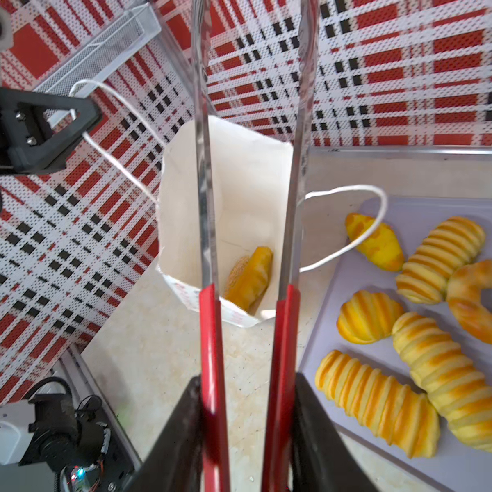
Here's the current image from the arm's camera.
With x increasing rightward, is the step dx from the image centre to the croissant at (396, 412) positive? yes
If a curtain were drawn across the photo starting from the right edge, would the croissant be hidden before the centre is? yes
